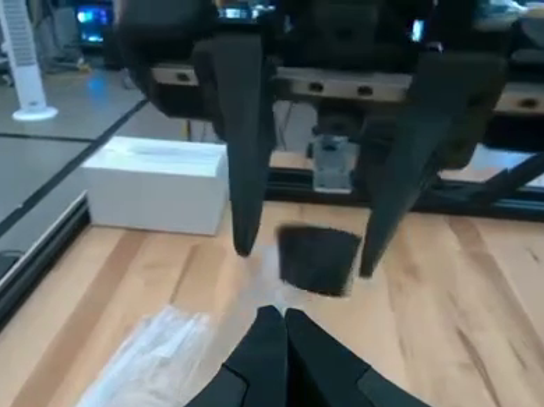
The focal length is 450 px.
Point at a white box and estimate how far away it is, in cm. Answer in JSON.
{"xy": [158, 180], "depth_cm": 51.8}
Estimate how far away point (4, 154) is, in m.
2.661
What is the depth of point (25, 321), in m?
0.422
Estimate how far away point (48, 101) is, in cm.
353.8
